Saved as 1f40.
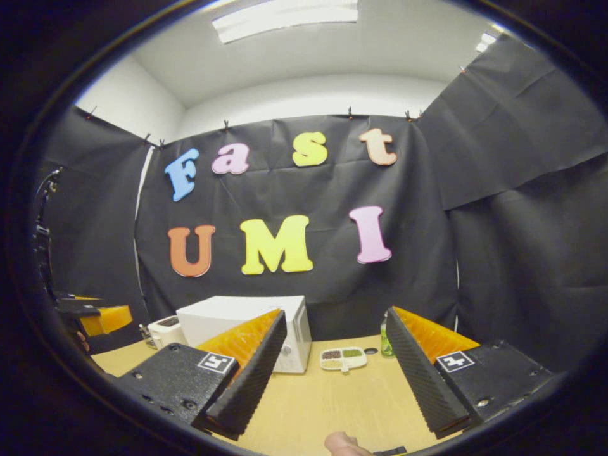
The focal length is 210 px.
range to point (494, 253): 56 centimetres
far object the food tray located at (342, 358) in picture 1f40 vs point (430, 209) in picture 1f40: Point (430, 209) in picture 1f40
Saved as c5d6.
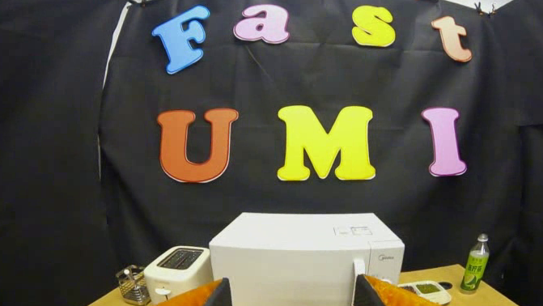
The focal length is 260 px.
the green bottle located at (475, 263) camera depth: 48 centimetres
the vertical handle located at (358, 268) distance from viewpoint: 44 centimetres
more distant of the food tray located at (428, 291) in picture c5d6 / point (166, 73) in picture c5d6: Point (166, 73) in picture c5d6
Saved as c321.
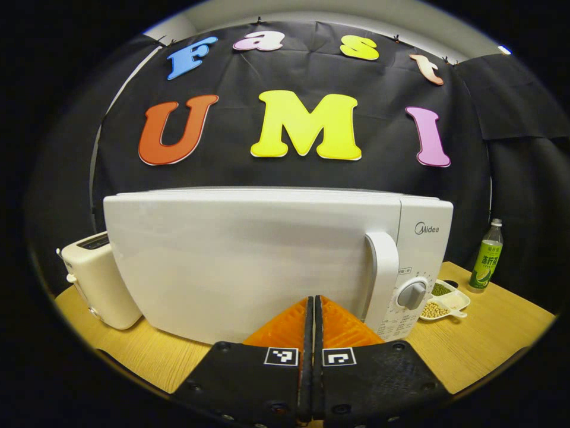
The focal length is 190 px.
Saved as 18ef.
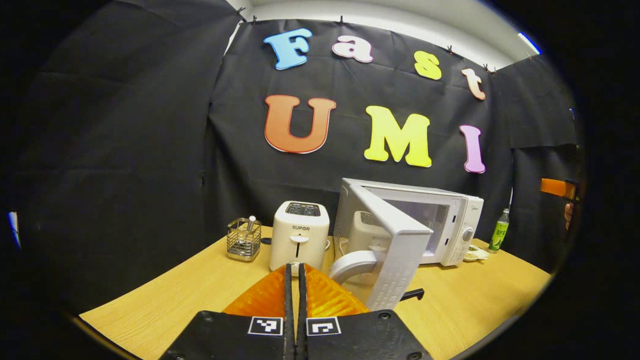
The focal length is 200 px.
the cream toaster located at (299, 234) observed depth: 38 centimetres
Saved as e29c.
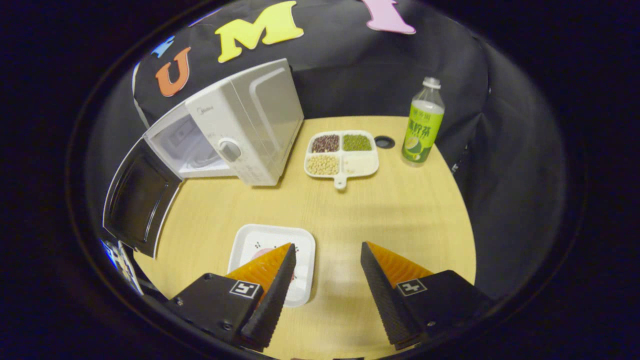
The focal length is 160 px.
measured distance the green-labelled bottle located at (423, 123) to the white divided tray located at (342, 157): 19 centimetres
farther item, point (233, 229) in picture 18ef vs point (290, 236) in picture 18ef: Point (233, 229) in picture 18ef
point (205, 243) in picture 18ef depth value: 81 centimetres
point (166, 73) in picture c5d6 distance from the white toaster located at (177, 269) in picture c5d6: 86 centimetres
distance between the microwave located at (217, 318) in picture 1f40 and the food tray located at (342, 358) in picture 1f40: 45 centimetres
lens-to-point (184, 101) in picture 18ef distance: 63 centimetres
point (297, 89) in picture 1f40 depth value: 164 centimetres
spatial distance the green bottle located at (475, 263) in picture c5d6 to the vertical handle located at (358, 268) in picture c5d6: 39 centimetres
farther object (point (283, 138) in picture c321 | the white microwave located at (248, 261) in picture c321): Point (283, 138) in picture c321
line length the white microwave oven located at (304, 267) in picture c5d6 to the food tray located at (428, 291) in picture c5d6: 43 centimetres
